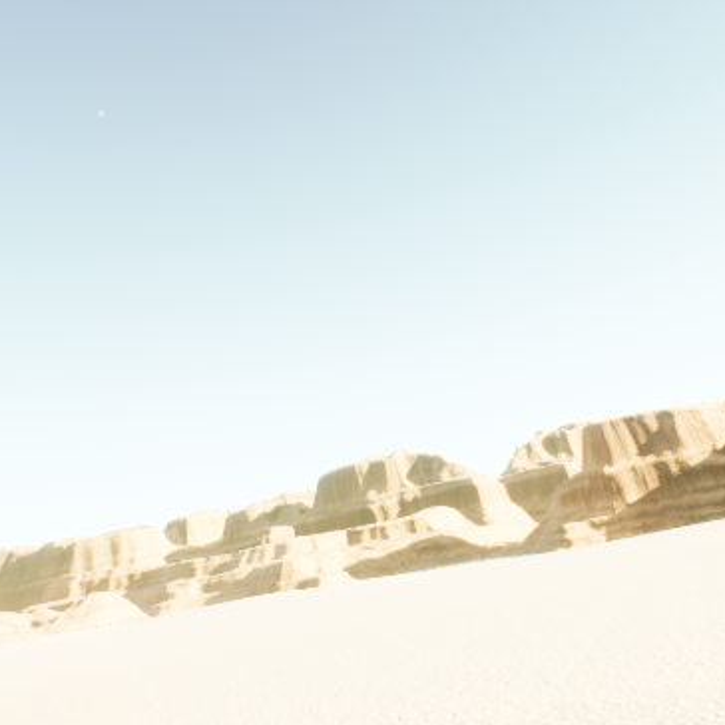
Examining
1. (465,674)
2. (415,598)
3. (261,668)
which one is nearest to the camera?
(465,674)

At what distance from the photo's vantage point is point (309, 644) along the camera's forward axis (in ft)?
81.2

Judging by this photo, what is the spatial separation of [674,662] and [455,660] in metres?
5.36

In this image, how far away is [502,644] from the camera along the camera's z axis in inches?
681

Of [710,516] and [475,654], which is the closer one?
[475,654]

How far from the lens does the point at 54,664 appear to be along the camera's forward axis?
119ft

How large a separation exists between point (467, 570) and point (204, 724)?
65.1m

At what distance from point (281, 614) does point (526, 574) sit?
1841 centimetres

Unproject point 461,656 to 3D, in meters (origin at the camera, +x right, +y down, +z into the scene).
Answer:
(2.29, 7.34, 16.44)

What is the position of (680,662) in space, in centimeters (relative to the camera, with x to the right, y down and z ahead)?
(546, 530, 1215)

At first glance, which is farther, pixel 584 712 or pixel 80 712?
pixel 80 712

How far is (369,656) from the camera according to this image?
1897cm

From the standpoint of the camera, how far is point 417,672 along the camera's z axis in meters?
15.1

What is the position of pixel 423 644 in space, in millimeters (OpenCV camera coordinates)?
(1641, 8500, 19702)

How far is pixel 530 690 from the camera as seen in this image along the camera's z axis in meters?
11.7

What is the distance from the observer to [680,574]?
28574 millimetres

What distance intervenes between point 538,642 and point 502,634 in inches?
102

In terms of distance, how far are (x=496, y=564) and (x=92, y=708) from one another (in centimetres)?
6314

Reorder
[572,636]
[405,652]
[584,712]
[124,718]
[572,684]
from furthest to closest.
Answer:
[405,652] → [572,636] → [124,718] → [572,684] → [584,712]

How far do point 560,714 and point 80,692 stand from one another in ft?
59.7

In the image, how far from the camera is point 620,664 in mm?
12719

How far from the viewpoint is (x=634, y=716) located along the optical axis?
30.4ft

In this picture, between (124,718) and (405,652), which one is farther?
(405,652)
